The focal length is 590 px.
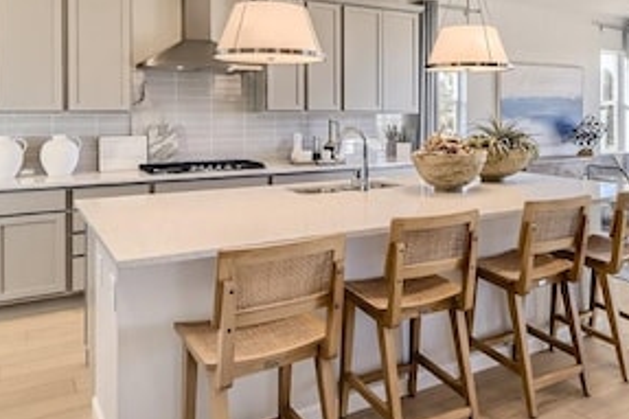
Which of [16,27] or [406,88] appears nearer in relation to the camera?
[16,27]

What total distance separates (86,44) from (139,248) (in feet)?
9.78

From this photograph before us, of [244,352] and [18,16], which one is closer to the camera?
[244,352]

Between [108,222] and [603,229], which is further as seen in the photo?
[603,229]

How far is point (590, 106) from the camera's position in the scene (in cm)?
763

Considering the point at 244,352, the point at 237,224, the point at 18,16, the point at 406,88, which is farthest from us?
the point at 406,88

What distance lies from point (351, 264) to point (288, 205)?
46 centimetres

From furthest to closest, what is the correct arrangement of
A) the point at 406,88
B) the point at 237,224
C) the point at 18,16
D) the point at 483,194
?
the point at 406,88, the point at 18,16, the point at 483,194, the point at 237,224

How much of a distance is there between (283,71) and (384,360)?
3.45 m

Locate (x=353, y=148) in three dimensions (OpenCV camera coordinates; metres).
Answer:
(0.43, -0.64, 5.98)

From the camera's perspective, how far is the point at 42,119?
478 centimetres

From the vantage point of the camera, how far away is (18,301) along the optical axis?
4365mm

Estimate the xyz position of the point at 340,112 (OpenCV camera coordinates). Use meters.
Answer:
(0.29, -0.98, 5.87)

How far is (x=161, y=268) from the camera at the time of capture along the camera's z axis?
7.78 ft

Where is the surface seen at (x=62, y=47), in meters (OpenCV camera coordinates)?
(-1.79, -1.20, 4.47)

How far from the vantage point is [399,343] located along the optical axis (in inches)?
121

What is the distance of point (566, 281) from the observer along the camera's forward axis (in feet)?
9.37

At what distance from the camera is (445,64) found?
3.31m

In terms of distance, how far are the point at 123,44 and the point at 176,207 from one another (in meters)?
2.22

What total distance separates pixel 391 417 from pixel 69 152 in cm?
330

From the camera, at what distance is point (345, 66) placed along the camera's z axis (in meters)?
5.49

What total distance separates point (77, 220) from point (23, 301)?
2.01ft

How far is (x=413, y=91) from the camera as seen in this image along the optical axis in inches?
232
